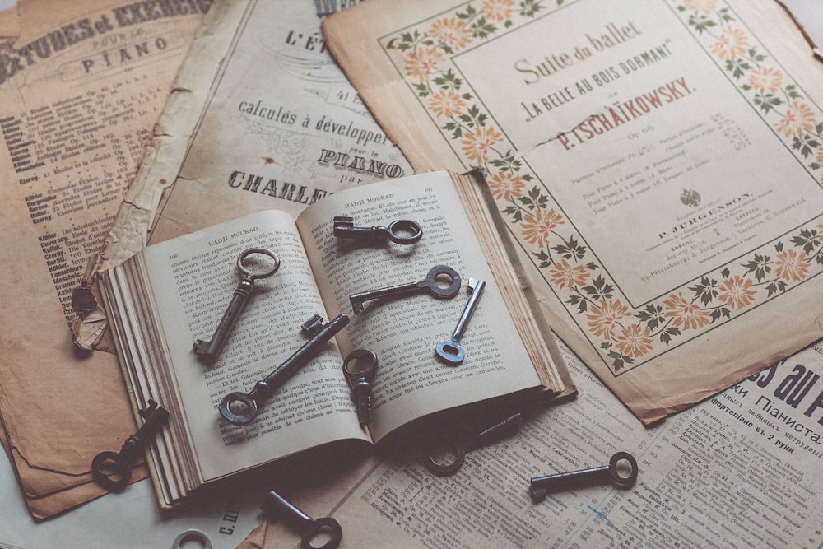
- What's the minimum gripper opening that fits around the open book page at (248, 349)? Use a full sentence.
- A gripper closing on the open book page at (248, 349) needs an opening of about 115 millimeters.
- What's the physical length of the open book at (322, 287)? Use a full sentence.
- The maximum extent of the open book at (322, 287) is roughly 237 millimeters.
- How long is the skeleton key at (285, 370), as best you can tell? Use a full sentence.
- Physically, the skeleton key at (285, 370) is about 89 millimeters in length.
